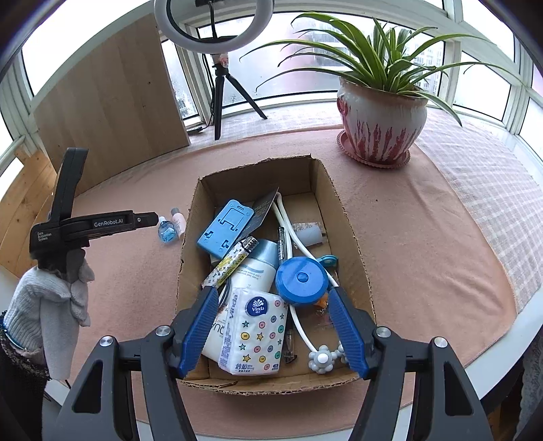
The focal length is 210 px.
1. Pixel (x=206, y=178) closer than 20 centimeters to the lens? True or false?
False
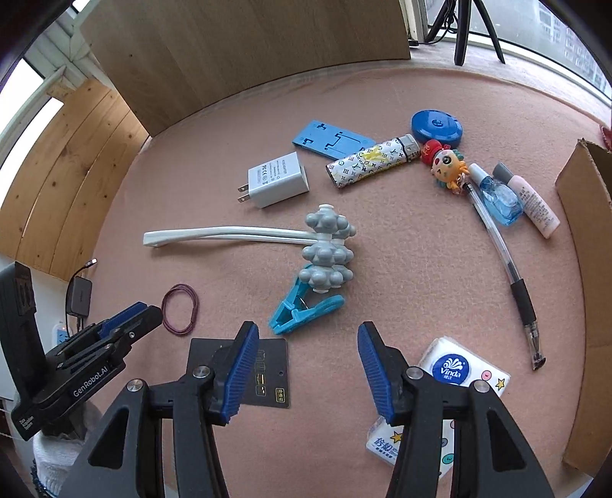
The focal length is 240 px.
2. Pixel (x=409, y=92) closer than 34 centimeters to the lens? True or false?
True
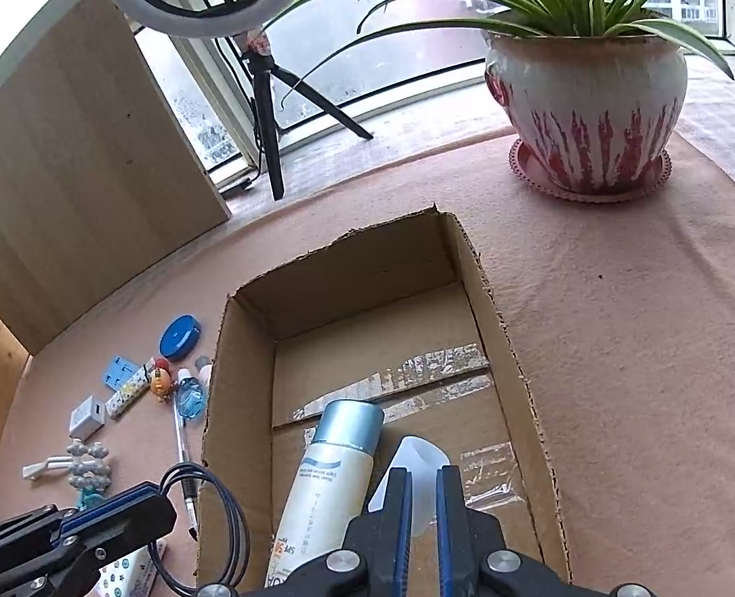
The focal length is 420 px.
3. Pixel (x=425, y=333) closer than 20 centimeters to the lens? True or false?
False
